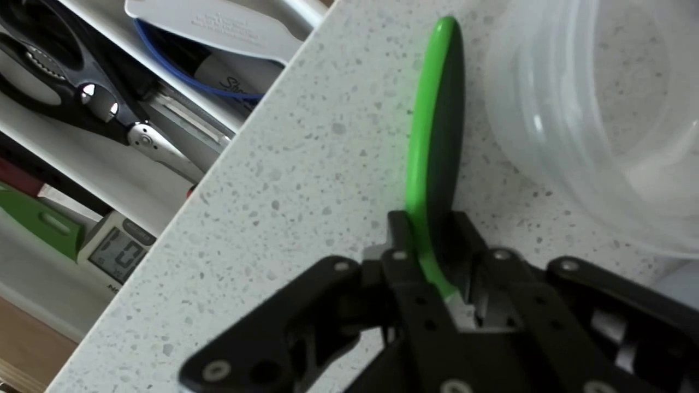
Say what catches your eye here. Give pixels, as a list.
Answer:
- clear plastic tub (546, 109)

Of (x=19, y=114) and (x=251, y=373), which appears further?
(x=19, y=114)

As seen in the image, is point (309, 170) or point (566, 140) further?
point (309, 170)

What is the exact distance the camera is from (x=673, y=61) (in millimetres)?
173

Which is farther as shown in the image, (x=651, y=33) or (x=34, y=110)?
(x=34, y=110)

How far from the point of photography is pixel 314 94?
0.163 m

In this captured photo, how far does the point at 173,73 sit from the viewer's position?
0.871 ft

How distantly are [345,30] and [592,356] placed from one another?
137 millimetres

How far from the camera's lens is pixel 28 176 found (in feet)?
0.984

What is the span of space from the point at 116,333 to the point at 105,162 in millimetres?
173

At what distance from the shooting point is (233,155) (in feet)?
0.539

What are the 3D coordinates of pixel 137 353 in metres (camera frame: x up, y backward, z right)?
(-0.067, -0.173, -0.092)

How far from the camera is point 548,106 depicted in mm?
105

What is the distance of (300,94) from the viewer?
16.3cm

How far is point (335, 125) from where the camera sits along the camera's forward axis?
0.166 m

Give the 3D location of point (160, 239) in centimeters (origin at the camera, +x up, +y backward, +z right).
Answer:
(-1.7, -16.7, -8.0)

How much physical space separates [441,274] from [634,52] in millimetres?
126

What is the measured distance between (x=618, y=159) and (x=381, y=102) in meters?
0.110
